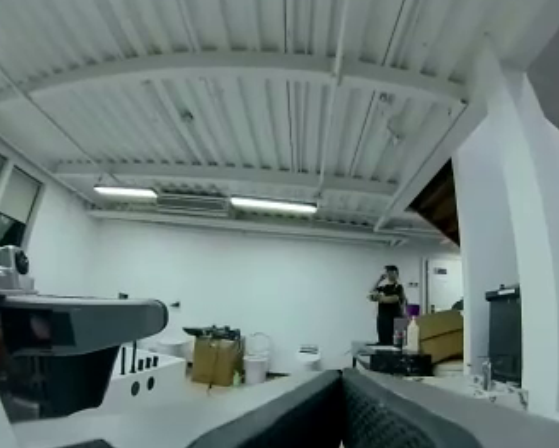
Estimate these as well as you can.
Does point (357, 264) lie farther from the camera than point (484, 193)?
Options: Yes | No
Yes
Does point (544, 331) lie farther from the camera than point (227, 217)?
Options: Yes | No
No
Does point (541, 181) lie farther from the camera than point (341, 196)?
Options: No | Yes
No
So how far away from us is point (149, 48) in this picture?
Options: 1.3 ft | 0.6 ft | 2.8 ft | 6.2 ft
6.2 ft
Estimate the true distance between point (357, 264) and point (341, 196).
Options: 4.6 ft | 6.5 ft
4.6 ft
